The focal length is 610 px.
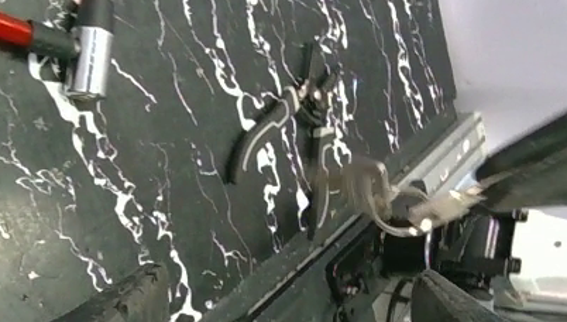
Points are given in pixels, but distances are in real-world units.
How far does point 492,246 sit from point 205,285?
260 mm

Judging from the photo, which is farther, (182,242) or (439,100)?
(439,100)

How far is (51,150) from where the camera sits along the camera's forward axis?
364 millimetres

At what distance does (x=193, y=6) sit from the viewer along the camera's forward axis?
0.46m

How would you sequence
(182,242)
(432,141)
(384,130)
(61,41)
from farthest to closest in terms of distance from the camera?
(432,141) > (384,130) > (182,242) > (61,41)

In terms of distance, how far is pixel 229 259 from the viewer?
18.60 inches

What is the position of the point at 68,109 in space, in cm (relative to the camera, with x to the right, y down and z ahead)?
(-13.0, -3.1, 37.4)

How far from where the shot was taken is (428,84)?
2.419 ft

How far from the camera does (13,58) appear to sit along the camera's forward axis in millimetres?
349

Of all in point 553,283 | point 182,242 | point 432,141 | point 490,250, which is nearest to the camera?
point 182,242

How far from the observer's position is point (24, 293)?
346 millimetres

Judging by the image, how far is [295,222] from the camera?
1.760 ft

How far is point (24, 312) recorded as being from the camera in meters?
0.35

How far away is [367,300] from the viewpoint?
610 mm

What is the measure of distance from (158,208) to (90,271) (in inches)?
2.59

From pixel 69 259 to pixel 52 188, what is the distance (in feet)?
0.14

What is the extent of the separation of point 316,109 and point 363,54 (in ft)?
0.37

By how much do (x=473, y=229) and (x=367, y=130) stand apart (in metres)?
0.15

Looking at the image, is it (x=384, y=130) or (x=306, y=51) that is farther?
(x=384, y=130)

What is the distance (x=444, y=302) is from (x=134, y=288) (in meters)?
0.06

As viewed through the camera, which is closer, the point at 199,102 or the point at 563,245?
the point at 199,102

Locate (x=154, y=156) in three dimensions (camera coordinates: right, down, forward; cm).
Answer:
(-8.8, -0.3, 42.2)

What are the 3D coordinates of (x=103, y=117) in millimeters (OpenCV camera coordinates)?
(-114, -27, 393)
